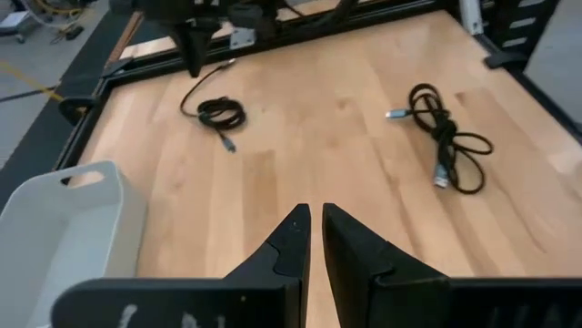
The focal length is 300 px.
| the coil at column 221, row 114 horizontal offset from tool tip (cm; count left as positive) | 13.6 |
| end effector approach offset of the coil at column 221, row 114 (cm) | 41.1 |
